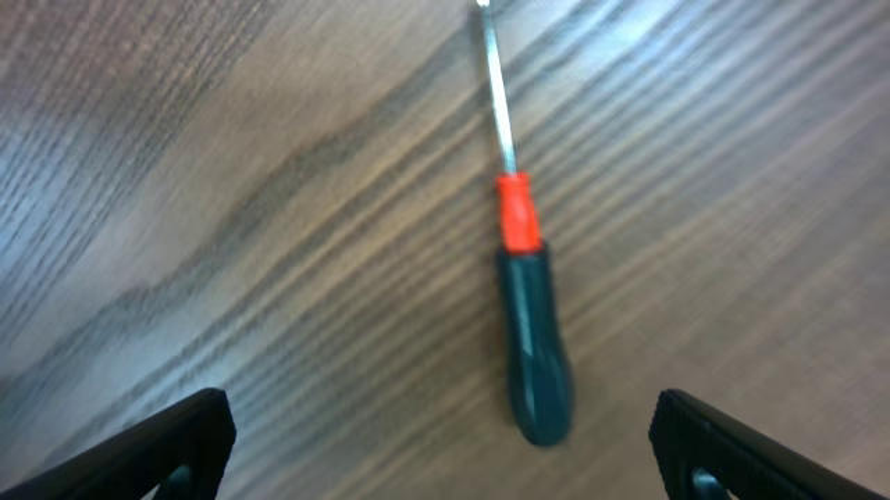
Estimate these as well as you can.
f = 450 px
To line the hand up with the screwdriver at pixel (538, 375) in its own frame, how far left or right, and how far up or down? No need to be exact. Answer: 3 cm to the right, then 3 cm down.
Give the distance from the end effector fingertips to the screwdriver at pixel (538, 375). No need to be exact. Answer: About 6 cm.
